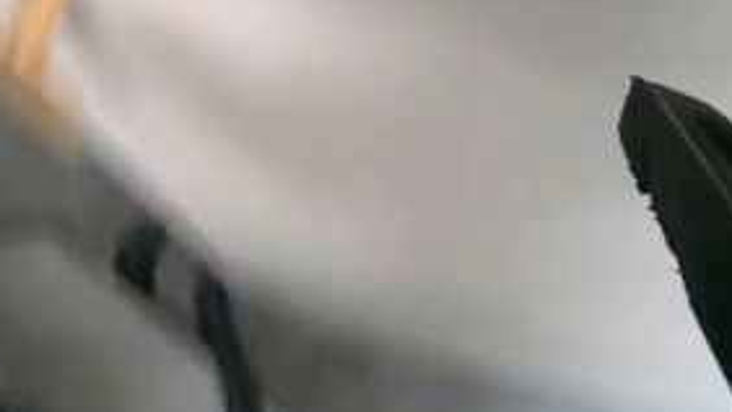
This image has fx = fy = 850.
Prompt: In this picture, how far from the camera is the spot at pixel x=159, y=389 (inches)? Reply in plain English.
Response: The depth of the spot at pixel x=159, y=389 is 20.5 inches.

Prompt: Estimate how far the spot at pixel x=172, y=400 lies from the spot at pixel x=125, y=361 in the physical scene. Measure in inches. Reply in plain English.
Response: The distance separating the spot at pixel x=125, y=361 and the spot at pixel x=172, y=400 is roughly 1.5 inches.

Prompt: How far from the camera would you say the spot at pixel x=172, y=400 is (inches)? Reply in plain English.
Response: The distance between the lens and the spot at pixel x=172, y=400 is 20.5 inches.

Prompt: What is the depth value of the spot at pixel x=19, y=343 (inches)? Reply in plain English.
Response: In this image, the depth of the spot at pixel x=19, y=343 is roughly 20.5 inches.

